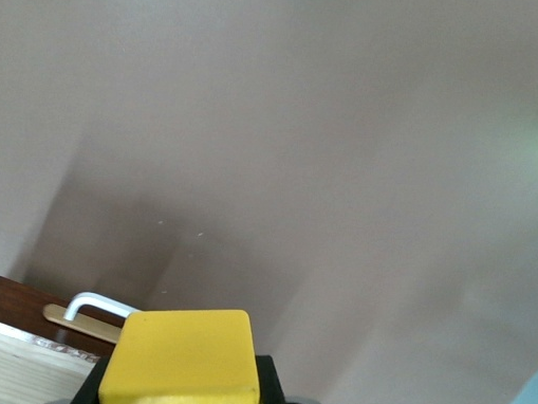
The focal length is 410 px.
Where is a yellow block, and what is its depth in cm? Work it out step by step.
Pixel: (180, 384)
Opposite edges: (98, 394), (258, 394)
Apparent size = 258 − 98 = 160 px
Actual size ≈ 4.9 cm
Depth = focal length × actual size ÷ apparent size = 410 × 4.9 ÷ 160 = 12.6 cm
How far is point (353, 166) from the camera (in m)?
0.54
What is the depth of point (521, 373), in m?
0.70
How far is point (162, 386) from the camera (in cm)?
12.5
